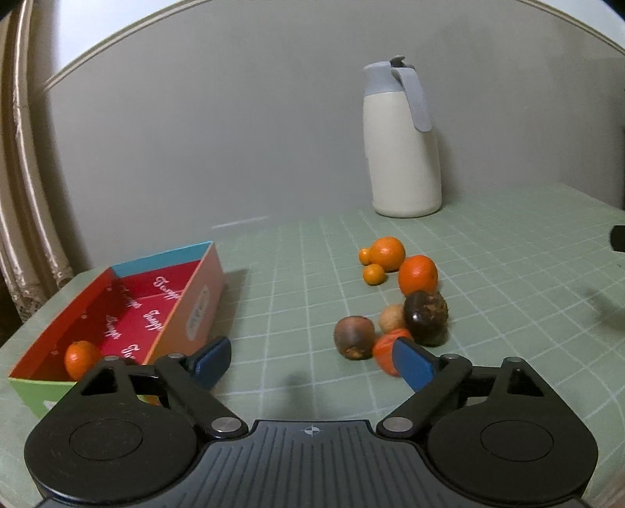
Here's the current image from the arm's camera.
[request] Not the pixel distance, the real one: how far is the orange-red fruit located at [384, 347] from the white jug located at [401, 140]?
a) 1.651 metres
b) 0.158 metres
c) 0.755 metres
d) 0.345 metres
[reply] d
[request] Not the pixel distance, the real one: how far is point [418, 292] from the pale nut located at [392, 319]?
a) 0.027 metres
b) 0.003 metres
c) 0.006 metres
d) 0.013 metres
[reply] a
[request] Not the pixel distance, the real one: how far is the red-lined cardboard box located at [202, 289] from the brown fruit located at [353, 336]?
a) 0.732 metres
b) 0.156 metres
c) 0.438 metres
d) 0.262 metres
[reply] b
